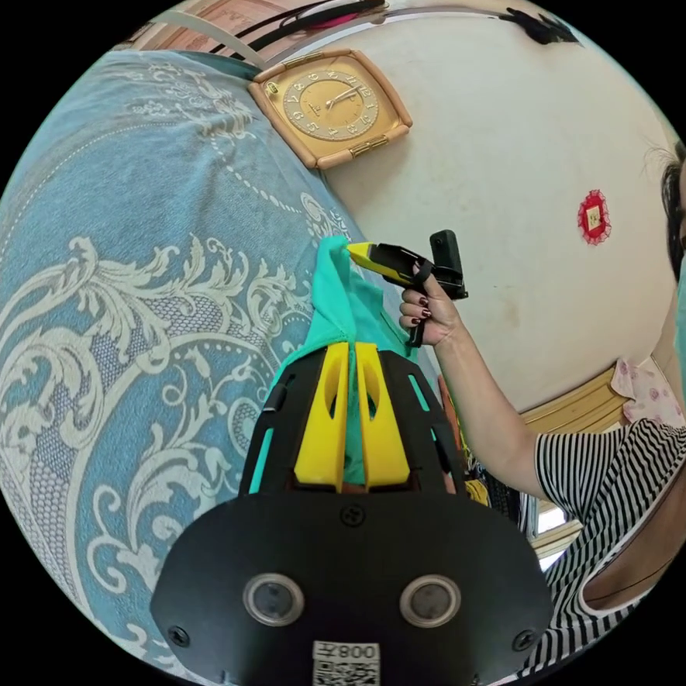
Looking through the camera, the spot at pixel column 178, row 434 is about 10.8 cm away.
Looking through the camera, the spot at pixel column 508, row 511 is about 88.9 cm away.
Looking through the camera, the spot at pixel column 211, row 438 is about 12.6 cm away.
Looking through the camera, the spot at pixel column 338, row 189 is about 83.2 cm away.
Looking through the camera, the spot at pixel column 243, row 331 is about 19.4 cm away.
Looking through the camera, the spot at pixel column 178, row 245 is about 15.1 cm away.
